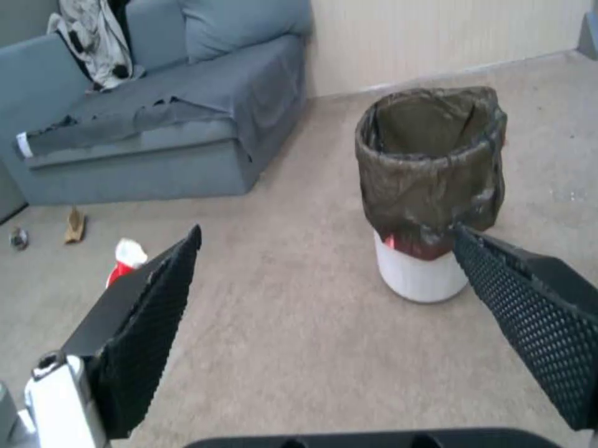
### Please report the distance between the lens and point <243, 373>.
Approximately 0.599 m

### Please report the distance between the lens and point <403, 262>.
Approximately 0.597 m

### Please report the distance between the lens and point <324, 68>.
Approximately 1.685 m

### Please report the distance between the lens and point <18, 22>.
Approximately 1.678 m

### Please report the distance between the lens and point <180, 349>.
Approximately 0.689 m

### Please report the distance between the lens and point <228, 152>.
Approximately 1.120 m

